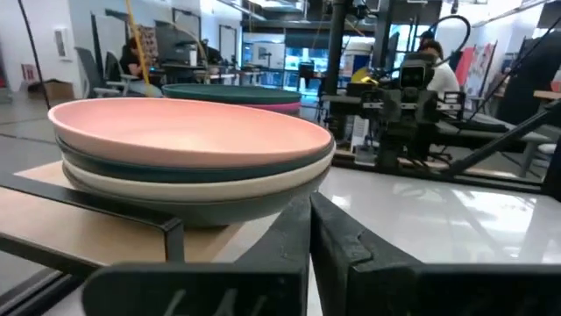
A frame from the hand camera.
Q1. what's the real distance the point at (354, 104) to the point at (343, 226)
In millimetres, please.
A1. 1042 mm

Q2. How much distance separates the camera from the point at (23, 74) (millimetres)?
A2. 5026 mm

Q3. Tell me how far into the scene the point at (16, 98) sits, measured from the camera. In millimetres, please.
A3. 5046 mm

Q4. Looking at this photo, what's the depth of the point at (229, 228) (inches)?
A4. 6.8 in

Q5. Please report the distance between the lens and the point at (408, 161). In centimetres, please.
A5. 77.7 cm

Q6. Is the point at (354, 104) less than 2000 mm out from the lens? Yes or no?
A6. yes

